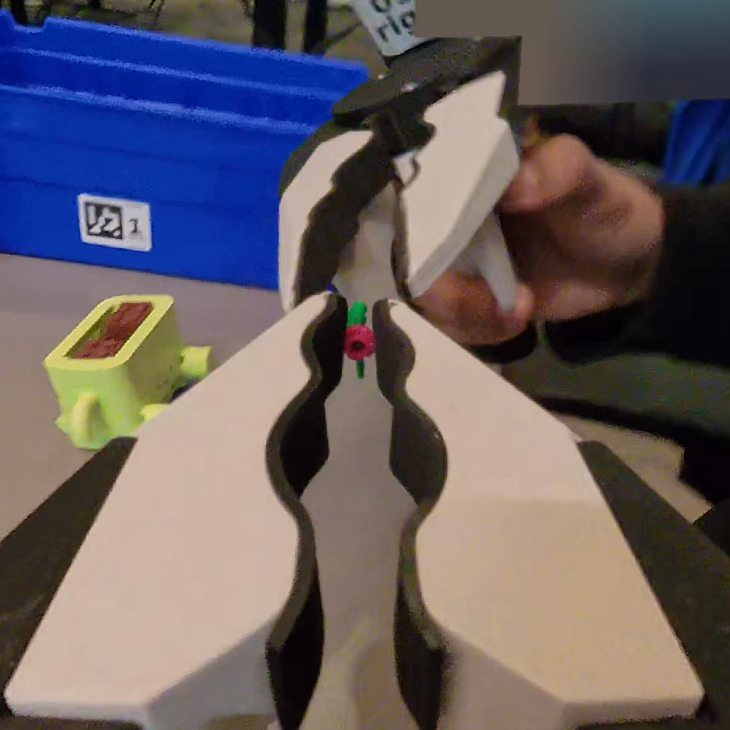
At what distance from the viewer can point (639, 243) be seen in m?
0.284

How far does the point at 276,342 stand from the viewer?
0.116 metres

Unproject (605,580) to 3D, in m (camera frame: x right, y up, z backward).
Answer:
(0.026, -0.023, -0.075)

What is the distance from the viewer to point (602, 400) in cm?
42.3

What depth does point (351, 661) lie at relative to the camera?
23.6 centimetres

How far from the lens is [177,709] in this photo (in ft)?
0.209

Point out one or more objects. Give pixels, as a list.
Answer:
- small flower sprig (357, 342)

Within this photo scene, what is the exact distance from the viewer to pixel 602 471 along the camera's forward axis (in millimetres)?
90

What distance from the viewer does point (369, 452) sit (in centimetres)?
32.8

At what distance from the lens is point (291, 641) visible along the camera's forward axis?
0.231 ft
